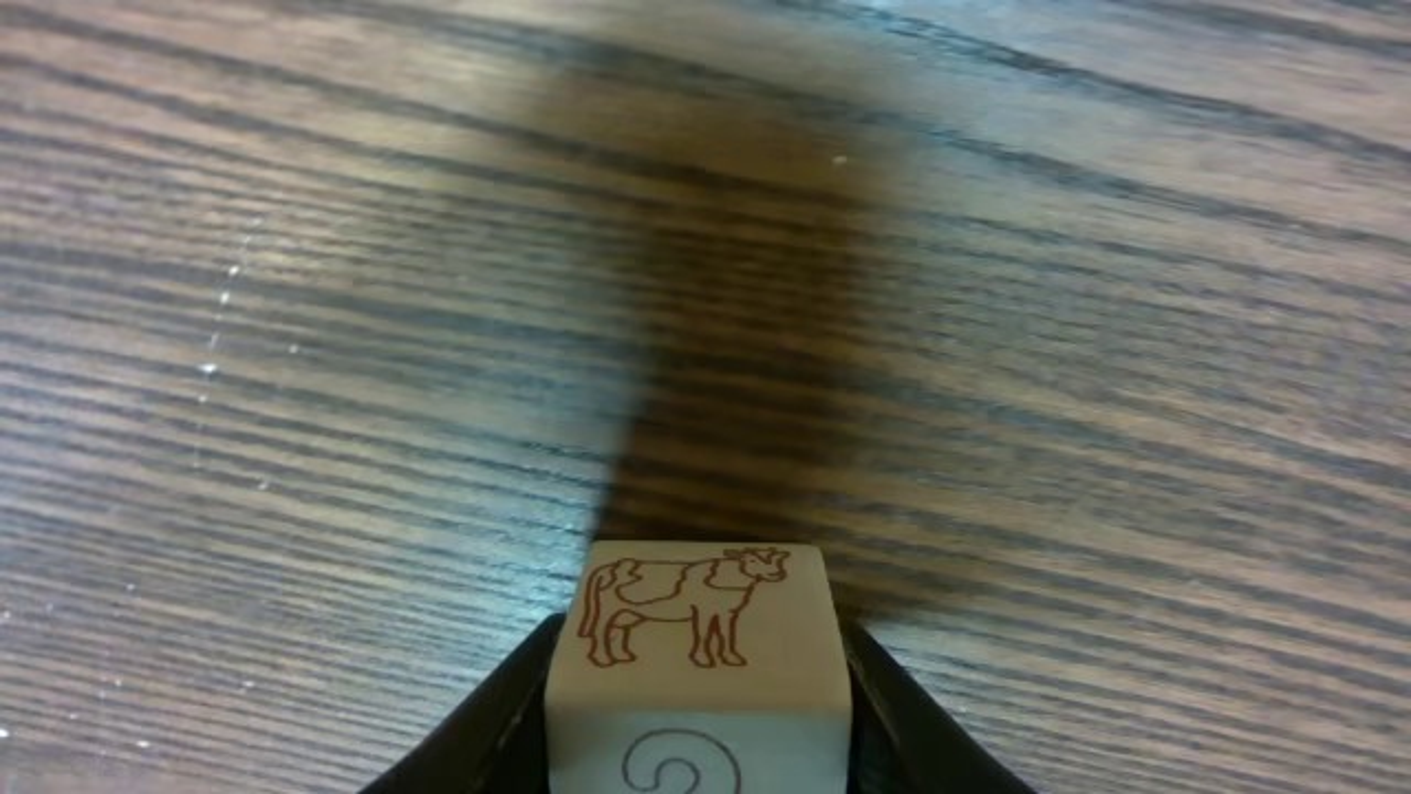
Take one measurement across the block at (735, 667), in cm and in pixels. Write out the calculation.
True size ≈ 3.1 cm
Edges: (552, 667), (845, 667)
Size in pixels = 845 - 552 = 293 px
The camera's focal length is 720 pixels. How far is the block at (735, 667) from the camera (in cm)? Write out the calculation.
Distance from the camera = focal length × true size / size in pixels = 720 × 3.1 / 293 = 7.6 cm
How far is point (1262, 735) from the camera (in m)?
0.100
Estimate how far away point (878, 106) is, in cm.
8.0
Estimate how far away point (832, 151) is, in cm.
8.2
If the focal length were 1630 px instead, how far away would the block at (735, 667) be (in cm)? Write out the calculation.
Distance from the camera = focal length × true size / size in pixels = 1630 × 3.1 / 293 = 17.2 cm
